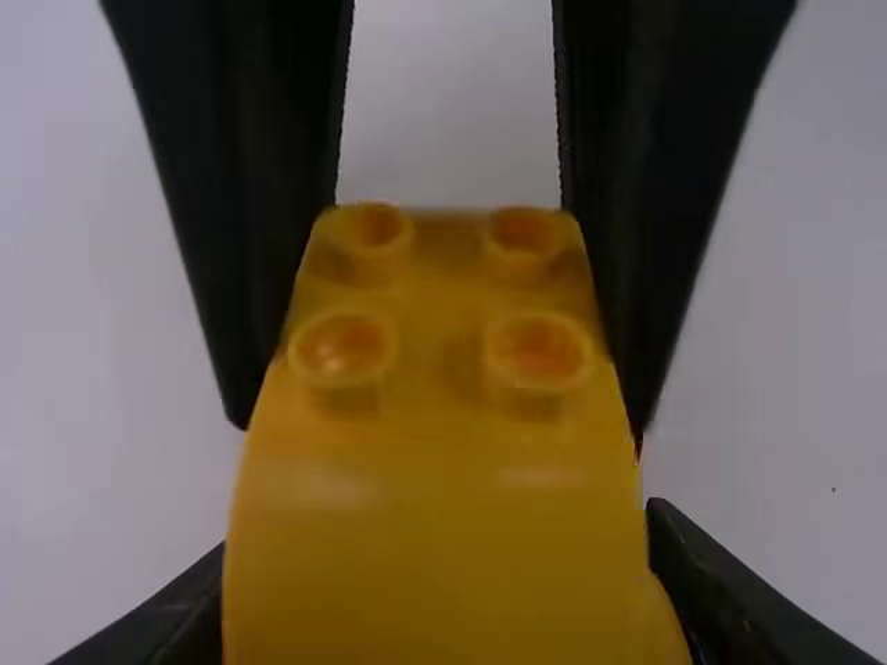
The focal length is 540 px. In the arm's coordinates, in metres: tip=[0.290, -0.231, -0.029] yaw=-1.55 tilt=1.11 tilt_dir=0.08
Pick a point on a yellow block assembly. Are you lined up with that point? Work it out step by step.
Yellow block assembly: pixel (451, 542)
Where the gripper would land if lowered straight down: (458, 534)
Offset right in the image: about 0.005 m
Offset up in the image: about -0.014 m
Image right, in the arm's axes = (cos(yaw), sin(yaw)) = (cos(-1.55), sin(-1.55)) = (0.021, -1.000)
Image up, in the arm's axes = (-sin(yaw), cos(yaw)) = (1.000, 0.021)
Move = offset right * image right + offset up * image up = 0.005 * (0.021, -1.000) + (-0.014) * (1.000, 0.021) = (-0.014, -0.005) m
New position = tip + move = (0.290, -0.231) + (-0.014, -0.005) = (0.276, -0.236) m
Length of the move = sqrt((-0.014)^2 + (-0.005)^2) = 0.015 m
Lined up (within 0.02 m)? 0.015 < 0.02, so yes
